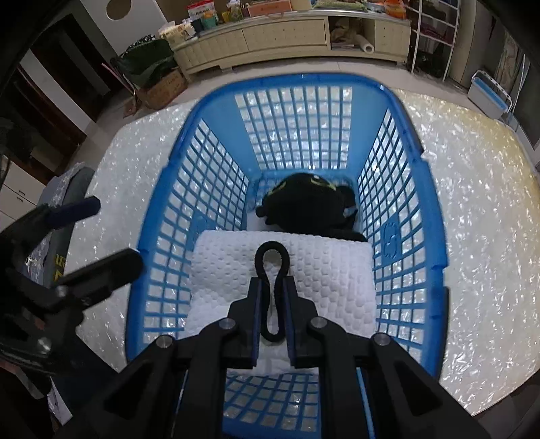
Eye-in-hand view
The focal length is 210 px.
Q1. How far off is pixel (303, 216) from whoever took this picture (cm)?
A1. Approx. 14.7 cm

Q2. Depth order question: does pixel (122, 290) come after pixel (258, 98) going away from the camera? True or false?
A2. True

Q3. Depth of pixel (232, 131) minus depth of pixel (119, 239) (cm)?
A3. Approx. -9.3 cm

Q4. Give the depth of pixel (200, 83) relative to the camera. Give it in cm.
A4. Approx. 122.0 cm

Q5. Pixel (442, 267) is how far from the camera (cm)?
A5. Approx. 7.8 cm

